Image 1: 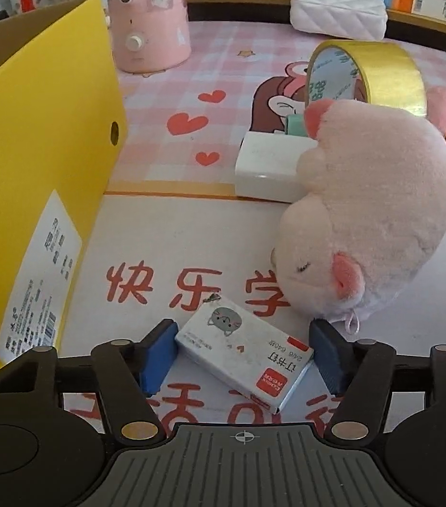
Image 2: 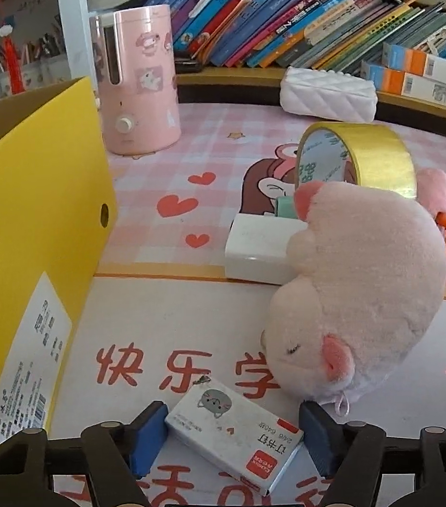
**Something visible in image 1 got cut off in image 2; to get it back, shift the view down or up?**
Down

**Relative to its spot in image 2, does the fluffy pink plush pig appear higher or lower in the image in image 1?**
Higher

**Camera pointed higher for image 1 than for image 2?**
No

